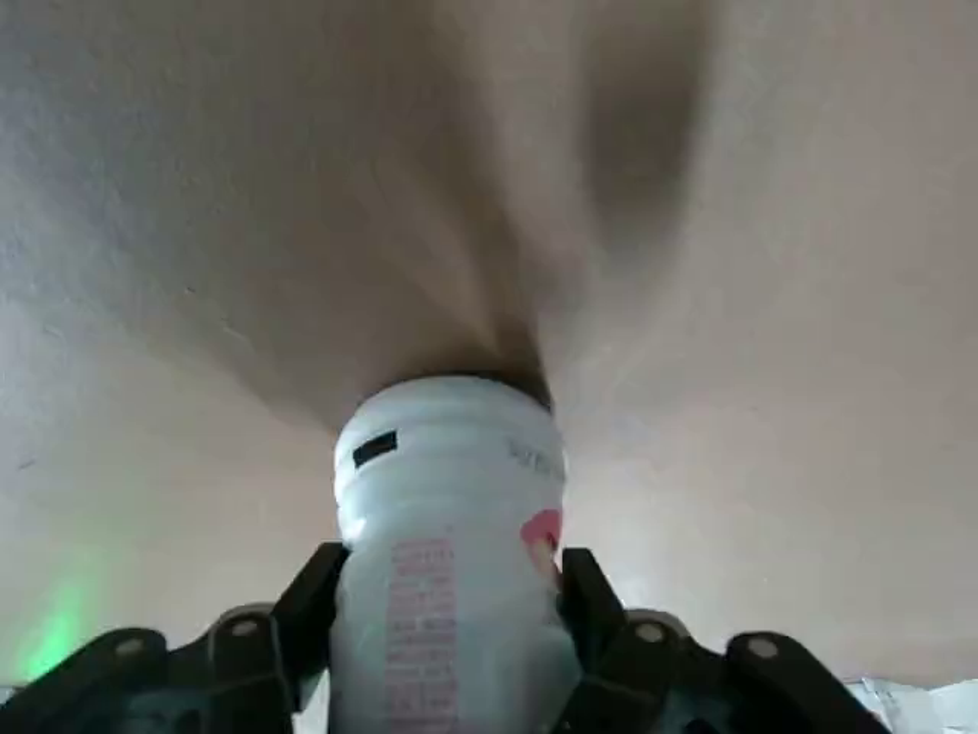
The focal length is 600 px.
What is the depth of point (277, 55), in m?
0.08
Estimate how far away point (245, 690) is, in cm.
7.9
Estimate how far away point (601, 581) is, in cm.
12.7
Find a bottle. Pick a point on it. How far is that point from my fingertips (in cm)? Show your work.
Where the fingertips would meet: pixel (460, 568), depth ≈ 15.6 cm
Bottle: pixel (450, 641), depth ≈ 10.6 cm
Ahead = object depth − fingertip depth = 10.6 − 15.6 = -5.0 cm
Right of the fingertips ≈ 0.1 cm
Down from the fingertips ≈ -0.3 cm
Distance = √(ahead² + right² + down²) = √((-5.0)² + 0.1² + (-0.3)²) = 5.0 cm
